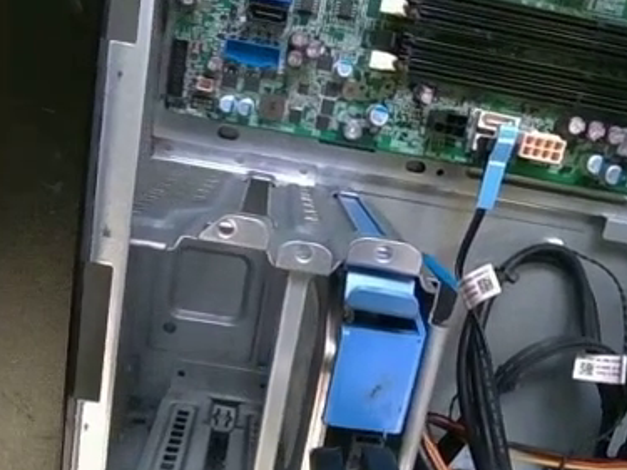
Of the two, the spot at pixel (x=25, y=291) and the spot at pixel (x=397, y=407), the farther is the spot at pixel (x=397, y=407).
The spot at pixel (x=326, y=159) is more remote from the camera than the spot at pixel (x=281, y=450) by 5 inches.
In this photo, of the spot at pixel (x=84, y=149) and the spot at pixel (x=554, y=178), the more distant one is the spot at pixel (x=554, y=178).
